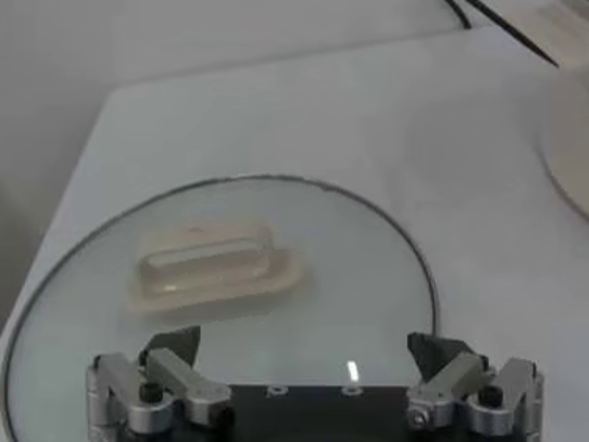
What's the 3D distance pixel 60,65 to the cream handle at 215,265?
=> Around 41 centimetres.
Which is nearest the camera out of pixel 473,144 and the cream handle at 215,265?
=> The cream handle at 215,265.
What is the true 3D distance from pixel 274,18 to pixel 174,289?
=> Around 39 centimetres.
